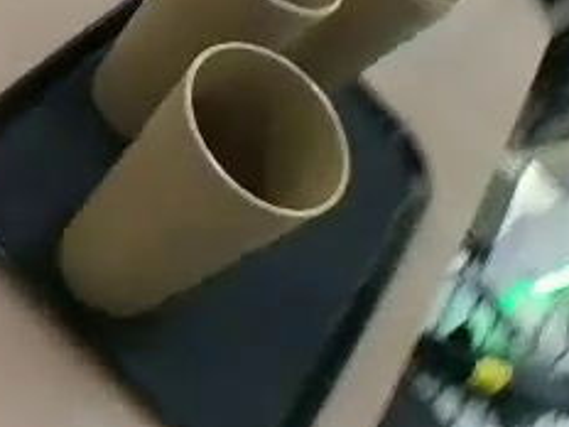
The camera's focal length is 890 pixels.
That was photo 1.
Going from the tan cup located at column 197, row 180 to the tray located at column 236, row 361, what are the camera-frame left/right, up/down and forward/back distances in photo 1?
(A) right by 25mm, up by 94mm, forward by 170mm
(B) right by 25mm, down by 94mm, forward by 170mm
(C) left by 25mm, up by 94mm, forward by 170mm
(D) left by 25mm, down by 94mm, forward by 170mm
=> B
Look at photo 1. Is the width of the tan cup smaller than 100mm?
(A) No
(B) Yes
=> B
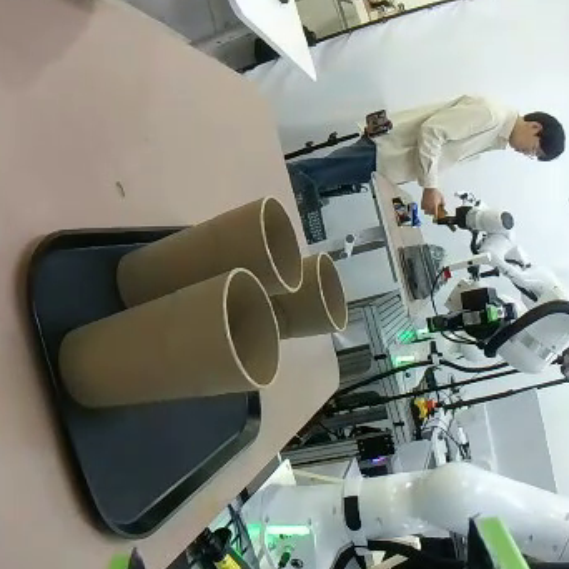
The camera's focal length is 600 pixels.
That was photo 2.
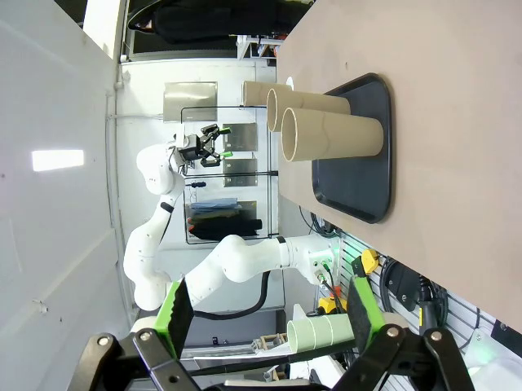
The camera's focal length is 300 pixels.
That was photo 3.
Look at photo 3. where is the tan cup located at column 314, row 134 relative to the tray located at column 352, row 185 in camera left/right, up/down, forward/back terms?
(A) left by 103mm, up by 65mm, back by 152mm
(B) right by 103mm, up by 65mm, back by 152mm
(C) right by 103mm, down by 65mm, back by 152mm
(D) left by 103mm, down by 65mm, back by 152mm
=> A
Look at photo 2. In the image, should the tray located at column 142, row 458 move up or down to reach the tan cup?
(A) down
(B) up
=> B
